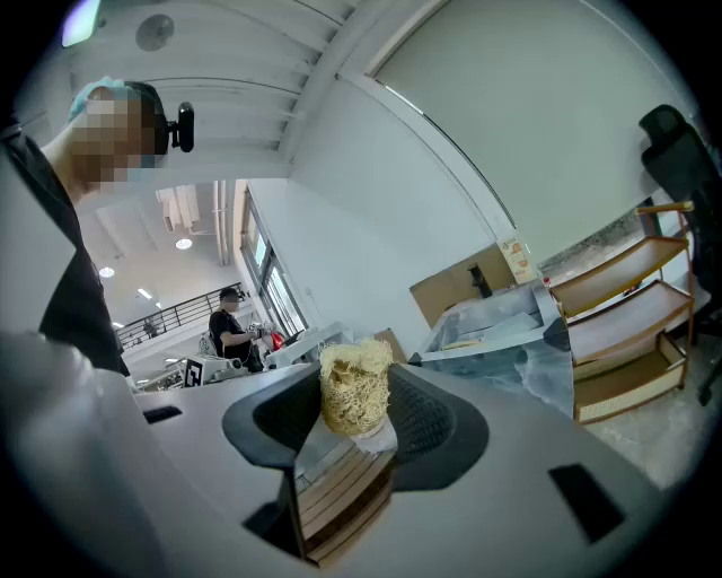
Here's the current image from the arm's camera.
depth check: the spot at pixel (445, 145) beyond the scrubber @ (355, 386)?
Yep.
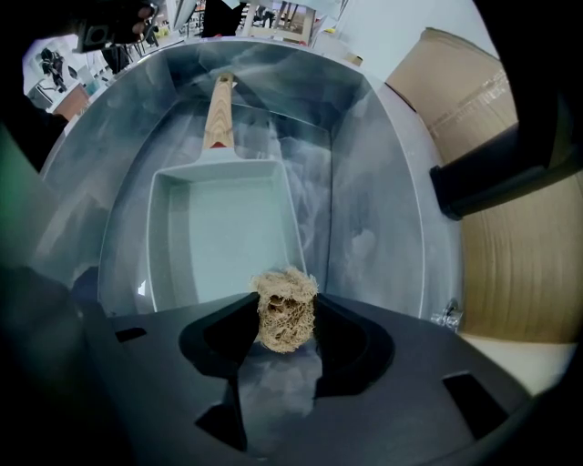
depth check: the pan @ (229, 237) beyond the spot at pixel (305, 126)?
Nope.
